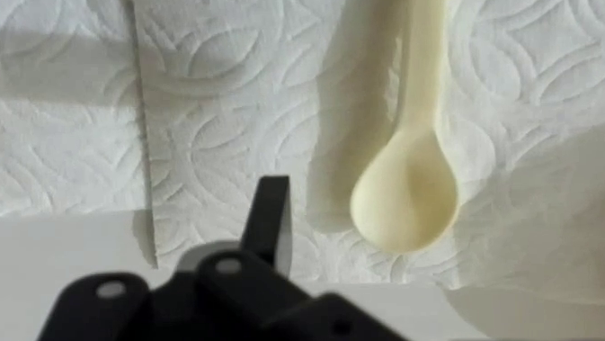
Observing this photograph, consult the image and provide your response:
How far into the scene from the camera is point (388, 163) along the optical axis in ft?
0.665

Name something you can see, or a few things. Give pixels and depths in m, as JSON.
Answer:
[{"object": "spoon", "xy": [429, 14], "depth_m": 0.166}]

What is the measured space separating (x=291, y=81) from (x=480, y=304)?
0.432 ft

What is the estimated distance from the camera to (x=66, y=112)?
0.199m

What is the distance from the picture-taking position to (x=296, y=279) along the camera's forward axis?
0.821 feet

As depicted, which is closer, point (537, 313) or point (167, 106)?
point (167, 106)

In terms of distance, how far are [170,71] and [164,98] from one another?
0.034 feet

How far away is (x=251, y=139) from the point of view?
20.2 cm

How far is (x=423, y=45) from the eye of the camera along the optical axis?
17.2 centimetres

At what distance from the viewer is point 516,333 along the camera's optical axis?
0.277 metres

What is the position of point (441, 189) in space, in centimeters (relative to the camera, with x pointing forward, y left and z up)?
(21.1, -4.5, -0.6)

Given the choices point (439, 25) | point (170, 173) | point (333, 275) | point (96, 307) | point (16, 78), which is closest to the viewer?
point (96, 307)

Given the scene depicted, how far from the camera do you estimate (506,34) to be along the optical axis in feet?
0.571

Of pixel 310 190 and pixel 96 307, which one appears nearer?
pixel 96 307

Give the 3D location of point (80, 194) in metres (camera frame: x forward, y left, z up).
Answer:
(0.222, 0.072, -0.007)

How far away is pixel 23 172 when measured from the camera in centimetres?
21.5

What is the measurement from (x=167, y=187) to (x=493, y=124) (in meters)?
0.106

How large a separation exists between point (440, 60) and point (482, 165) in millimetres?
48
